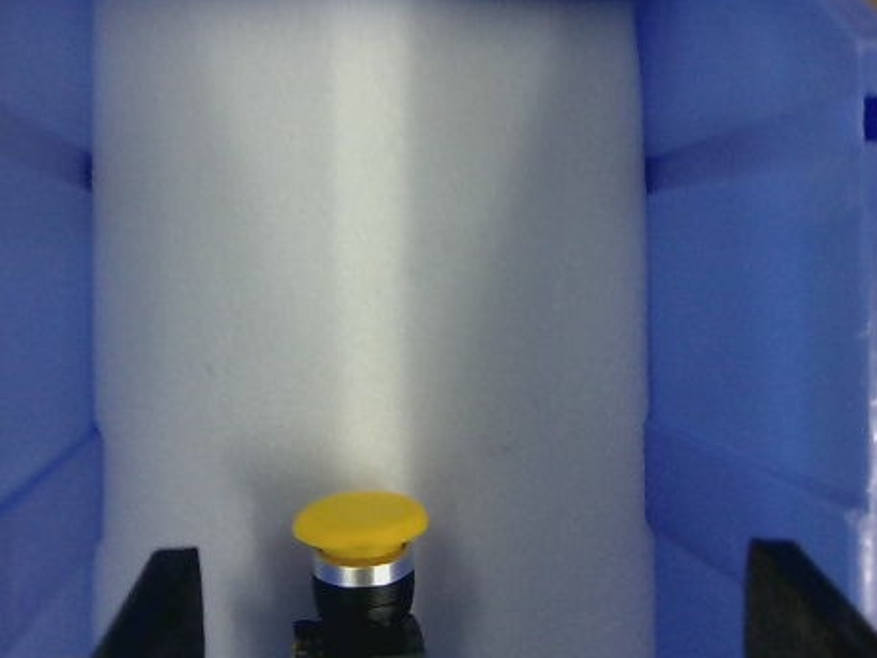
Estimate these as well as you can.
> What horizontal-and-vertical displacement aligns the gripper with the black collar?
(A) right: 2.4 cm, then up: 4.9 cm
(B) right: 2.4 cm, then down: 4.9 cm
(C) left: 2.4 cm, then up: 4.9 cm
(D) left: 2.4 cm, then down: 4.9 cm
(D)
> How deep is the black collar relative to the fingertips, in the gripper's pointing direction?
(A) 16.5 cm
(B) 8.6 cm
(B)
